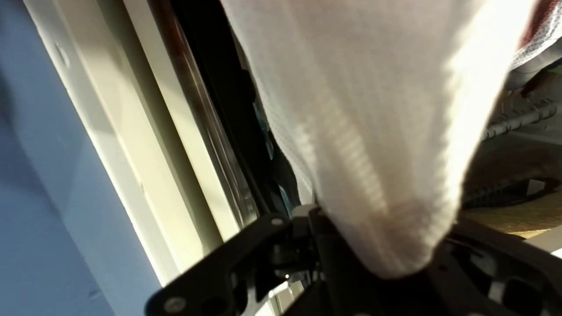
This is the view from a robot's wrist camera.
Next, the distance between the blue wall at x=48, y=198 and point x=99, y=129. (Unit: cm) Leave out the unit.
5.9

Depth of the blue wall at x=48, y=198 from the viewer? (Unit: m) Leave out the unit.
0.120

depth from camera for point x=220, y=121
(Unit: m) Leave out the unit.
0.298

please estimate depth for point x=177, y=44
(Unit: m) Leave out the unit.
0.272

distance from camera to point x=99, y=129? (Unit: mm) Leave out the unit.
170

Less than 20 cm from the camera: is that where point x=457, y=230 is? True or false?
true

